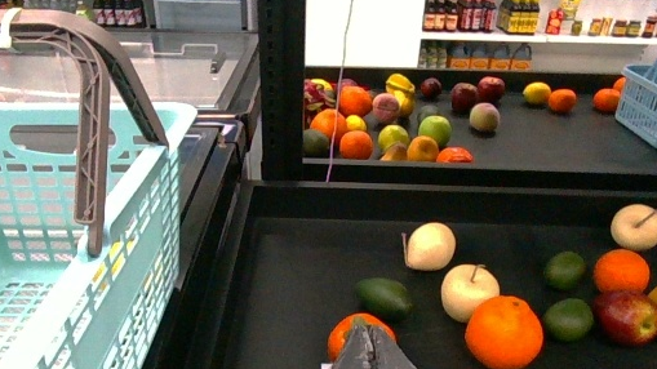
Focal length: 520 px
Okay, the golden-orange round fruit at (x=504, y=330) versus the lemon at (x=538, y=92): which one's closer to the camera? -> The golden-orange round fruit.
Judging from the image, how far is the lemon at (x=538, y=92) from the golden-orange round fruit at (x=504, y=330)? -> Around 123.3 centimeters.
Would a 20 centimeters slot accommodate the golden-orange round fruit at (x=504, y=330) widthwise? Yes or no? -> Yes.
